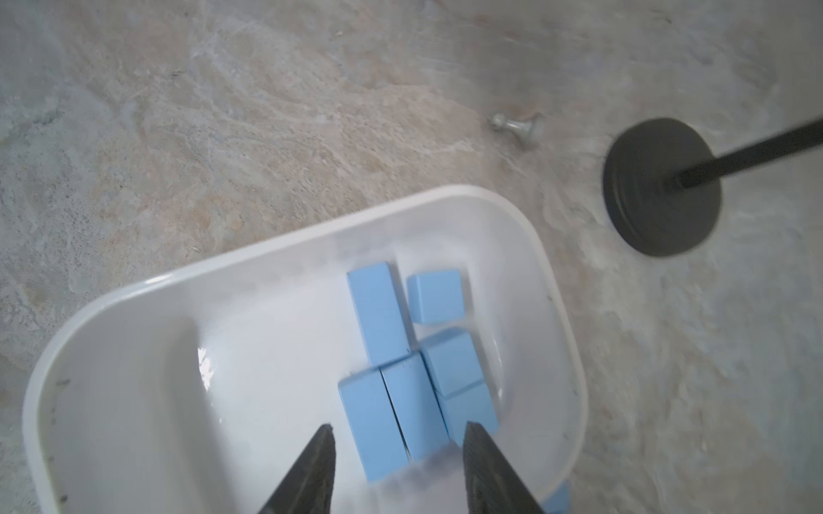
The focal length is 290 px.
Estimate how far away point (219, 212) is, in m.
0.195
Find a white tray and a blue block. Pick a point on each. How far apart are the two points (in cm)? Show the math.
White tray: at (138, 443), depth ≈ 15.9 cm
Blue block: at (418, 414), depth ≈ 18.3 cm
Offset across the image ≈ 15.6 cm
Depth offset = 18.3 − 15.9 = 2.4 cm
Distance = √(offset across the image² + depth offset²) = √(15.6² + 2.4²) = 15.8 cm
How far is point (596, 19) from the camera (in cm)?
27.8
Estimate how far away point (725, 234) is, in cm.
28.7
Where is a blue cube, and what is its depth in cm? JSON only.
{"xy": [435, 288], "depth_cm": 18.4}
